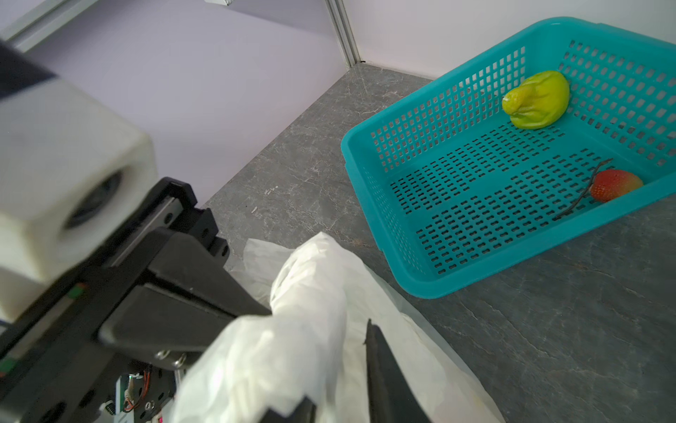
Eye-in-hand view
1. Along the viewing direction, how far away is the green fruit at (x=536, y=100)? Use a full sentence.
The range from the camera to the green fruit at (x=536, y=100) is 32.8 cm.
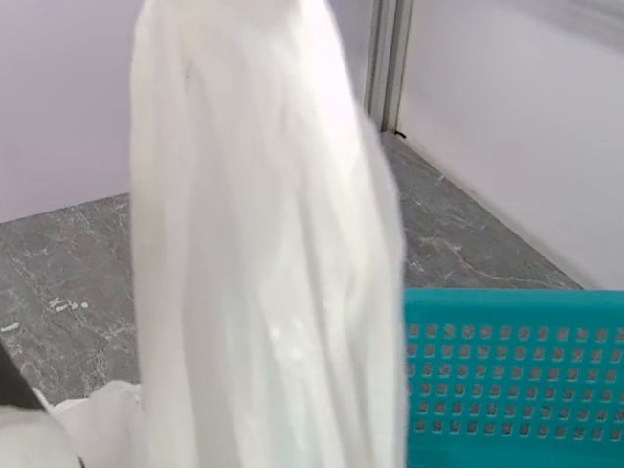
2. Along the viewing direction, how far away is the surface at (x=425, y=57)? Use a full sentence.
The range from the camera to the surface at (x=425, y=57) is 78.7 cm.
